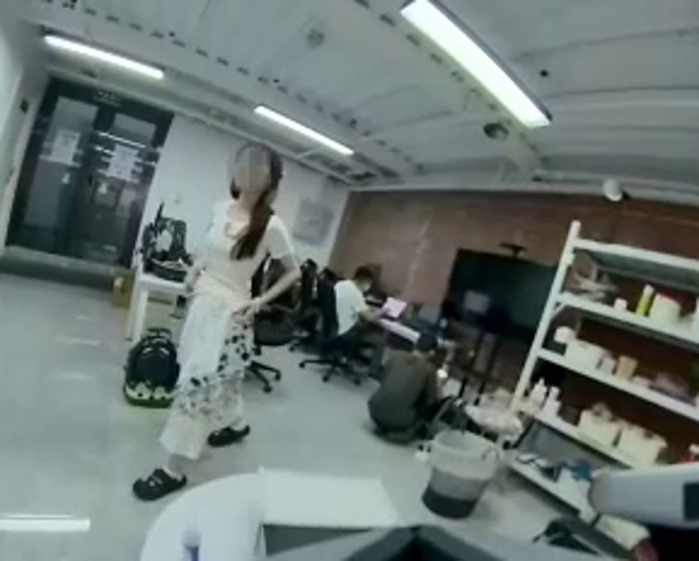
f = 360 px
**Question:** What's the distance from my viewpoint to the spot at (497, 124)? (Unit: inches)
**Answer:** Approx. 102.1 inches

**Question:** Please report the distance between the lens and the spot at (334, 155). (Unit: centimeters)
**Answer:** Approx. 537.9 centimeters

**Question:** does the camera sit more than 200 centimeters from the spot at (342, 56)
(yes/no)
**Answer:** Yes

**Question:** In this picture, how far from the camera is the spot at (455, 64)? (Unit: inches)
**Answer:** Approx. 105.4 inches

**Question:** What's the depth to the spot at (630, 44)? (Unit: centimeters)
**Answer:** Approx. 164.7 centimeters

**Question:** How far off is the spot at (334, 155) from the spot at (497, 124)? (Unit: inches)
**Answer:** Approx. 123.5 inches

